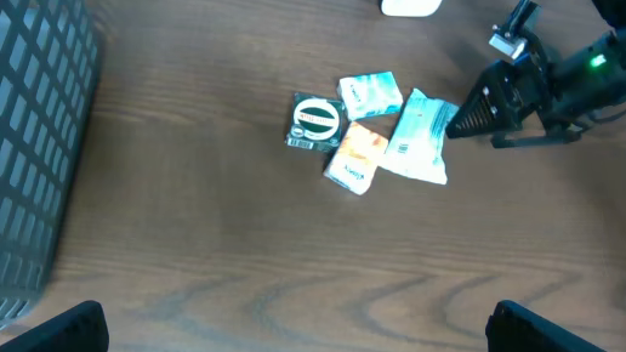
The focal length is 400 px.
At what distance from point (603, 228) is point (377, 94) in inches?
13.59

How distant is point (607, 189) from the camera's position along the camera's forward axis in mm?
550

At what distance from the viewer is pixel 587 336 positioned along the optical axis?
470mm

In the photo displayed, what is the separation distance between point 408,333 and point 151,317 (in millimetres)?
275

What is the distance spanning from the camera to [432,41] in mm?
590

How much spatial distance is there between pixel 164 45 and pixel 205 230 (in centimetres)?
25.3

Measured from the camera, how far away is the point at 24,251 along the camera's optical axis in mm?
323

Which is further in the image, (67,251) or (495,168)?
(495,168)

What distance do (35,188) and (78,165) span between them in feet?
0.366

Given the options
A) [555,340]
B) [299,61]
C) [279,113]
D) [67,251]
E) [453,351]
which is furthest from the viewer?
[299,61]

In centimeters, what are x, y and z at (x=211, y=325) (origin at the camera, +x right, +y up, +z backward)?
(-10.5, -15.5, -40.0)

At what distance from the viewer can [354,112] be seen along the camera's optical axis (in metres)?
0.495

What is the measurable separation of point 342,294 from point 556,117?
27.3 cm

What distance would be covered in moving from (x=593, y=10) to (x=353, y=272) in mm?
612

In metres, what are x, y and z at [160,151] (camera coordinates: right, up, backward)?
(-0.180, 0.029, -0.457)

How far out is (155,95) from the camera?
1.578 feet

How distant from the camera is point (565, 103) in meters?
0.369

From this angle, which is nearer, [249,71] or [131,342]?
[131,342]

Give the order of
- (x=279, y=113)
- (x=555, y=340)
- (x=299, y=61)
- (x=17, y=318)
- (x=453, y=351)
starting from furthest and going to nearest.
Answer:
(x=299, y=61)
(x=279, y=113)
(x=453, y=351)
(x=17, y=318)
(x=555, y=340)

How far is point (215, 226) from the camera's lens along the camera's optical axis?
43.7 cm

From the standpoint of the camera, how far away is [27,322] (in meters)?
0.370

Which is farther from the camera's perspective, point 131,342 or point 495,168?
point 495,168

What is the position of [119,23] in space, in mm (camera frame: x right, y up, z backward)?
(-255, 200, -508)
